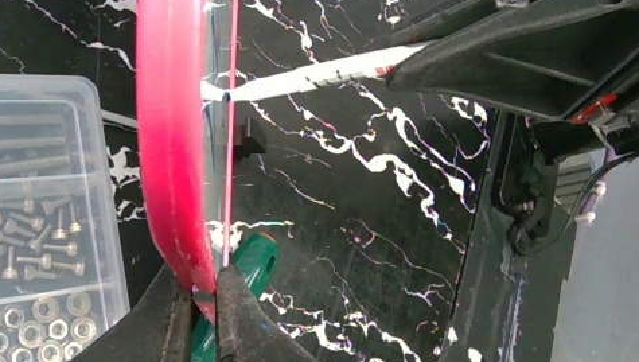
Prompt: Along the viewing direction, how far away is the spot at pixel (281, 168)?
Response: ~15.3 inches.

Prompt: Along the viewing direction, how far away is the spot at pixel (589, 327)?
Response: ~22.7 inches.

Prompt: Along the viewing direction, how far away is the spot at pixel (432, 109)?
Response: ~19.7 inches.

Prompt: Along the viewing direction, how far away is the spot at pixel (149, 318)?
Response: ~3.7 inches.

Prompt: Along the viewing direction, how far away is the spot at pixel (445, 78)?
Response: ~10.0 inches.

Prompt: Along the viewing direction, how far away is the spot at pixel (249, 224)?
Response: ~14.3 inches.

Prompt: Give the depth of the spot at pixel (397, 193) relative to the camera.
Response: ~17.8 inches.

